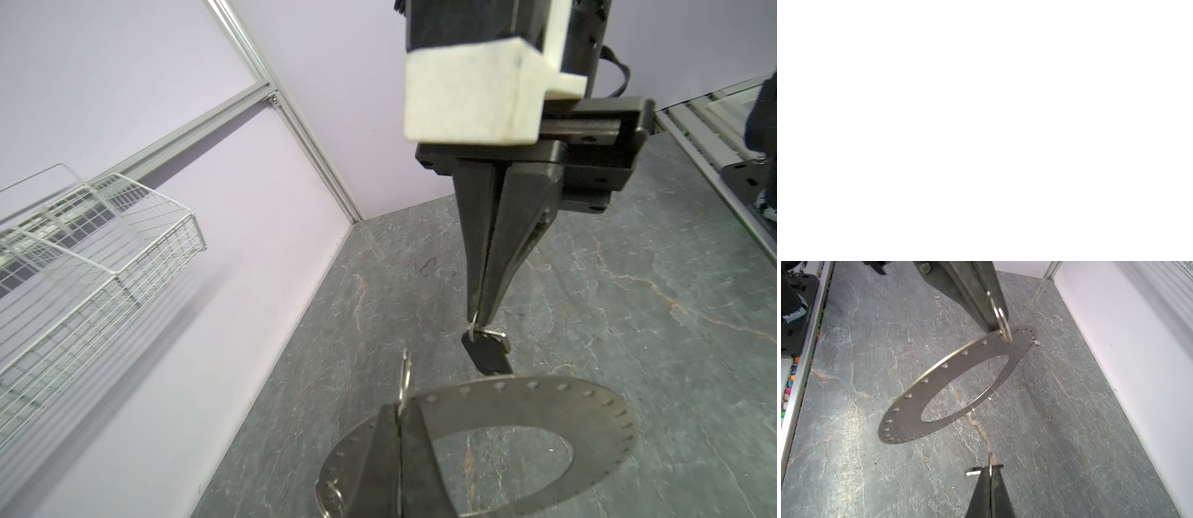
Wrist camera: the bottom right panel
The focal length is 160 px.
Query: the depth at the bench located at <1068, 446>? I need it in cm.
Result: 36.3 cm
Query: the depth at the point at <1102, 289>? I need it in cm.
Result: 51.5 cm
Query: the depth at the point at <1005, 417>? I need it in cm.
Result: 35.0 cm
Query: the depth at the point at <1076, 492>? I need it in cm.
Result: 32.6 cm
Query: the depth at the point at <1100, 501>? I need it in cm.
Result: 33.2 cm
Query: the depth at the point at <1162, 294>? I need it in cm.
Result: 39.2 cm
